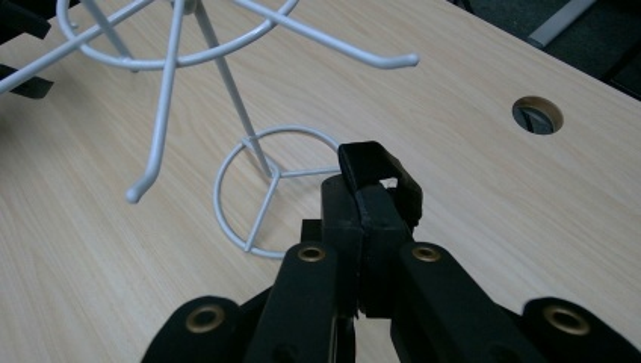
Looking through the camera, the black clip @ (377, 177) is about 0.11 metres away.
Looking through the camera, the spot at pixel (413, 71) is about 0.38 metres away.
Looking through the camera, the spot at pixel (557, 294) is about 0.26 metres away.
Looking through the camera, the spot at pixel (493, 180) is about 0.31 metres away.
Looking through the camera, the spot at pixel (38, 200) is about 0.33 metres away.
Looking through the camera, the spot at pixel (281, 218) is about 0.30 metres away.
